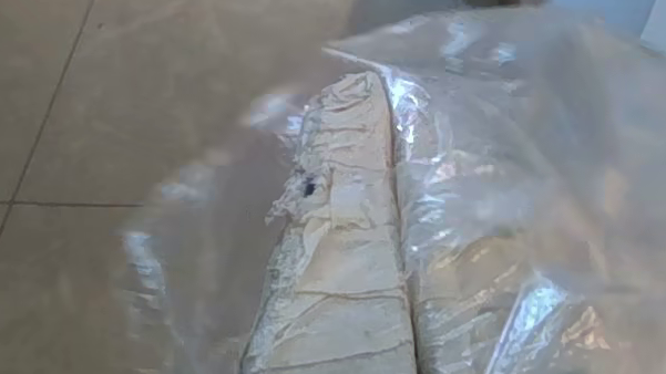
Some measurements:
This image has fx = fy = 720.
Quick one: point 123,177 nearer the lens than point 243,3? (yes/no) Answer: Yes.
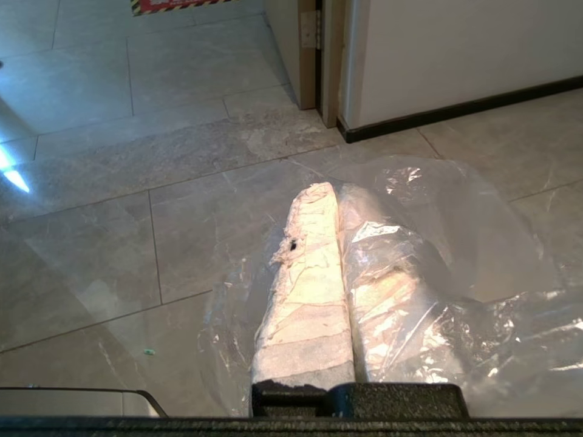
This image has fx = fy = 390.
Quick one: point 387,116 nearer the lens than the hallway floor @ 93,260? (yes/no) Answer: No.
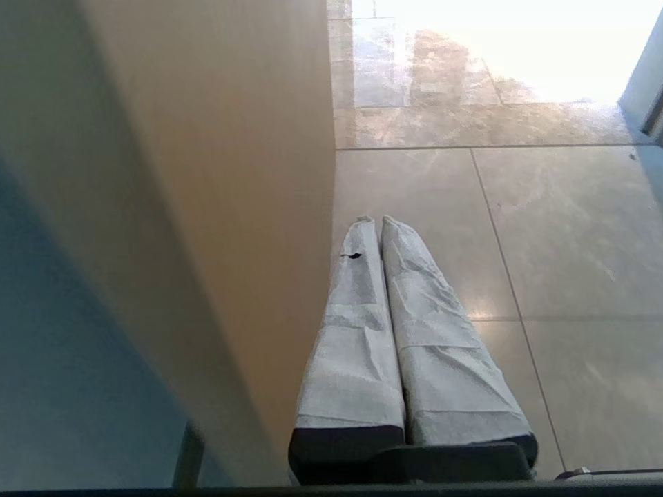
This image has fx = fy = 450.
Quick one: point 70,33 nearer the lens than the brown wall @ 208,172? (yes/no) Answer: Yes.
